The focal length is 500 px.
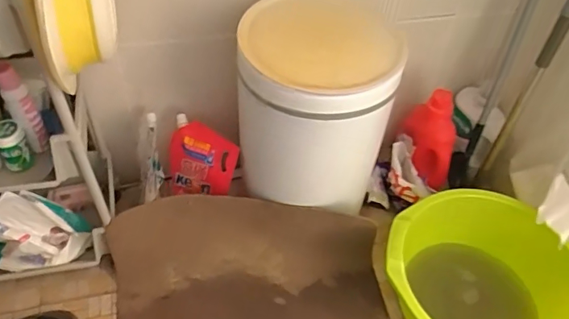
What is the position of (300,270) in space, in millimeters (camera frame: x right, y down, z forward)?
(34, 240, 1067)

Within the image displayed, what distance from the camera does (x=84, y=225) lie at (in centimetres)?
100.5

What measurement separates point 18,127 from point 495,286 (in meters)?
0.929

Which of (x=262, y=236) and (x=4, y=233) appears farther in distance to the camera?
(x=262, y=236)

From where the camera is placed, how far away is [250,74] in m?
0.764

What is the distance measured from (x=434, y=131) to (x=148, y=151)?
2.012 ft

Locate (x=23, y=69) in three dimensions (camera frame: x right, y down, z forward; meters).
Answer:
(-0.418, -0.144, 0.803)

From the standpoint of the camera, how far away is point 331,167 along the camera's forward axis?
3.179 feet

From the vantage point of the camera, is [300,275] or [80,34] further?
[300,275]

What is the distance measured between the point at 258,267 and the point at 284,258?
0.063m

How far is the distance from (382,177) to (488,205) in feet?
0.786

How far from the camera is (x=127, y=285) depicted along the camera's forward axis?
1003 mm

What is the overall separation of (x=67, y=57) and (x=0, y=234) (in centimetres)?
40.9

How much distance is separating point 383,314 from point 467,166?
374 millimetres

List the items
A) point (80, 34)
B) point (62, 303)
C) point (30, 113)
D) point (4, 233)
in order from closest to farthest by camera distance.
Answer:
point (80, 34), point (30, 113), point (4, 233), point (62, 303)

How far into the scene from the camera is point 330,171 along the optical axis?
0.979 m

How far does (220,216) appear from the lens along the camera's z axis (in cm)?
99.0

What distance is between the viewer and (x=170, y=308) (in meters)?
1.002

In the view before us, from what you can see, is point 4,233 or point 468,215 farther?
point 468,215

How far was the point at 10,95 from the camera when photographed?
0.758 metres

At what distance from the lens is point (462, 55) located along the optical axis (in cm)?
101.2

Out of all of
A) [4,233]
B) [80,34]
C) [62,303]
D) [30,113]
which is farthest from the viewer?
[62,303]

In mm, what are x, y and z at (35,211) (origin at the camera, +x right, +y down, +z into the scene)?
(-457, 95, 909)
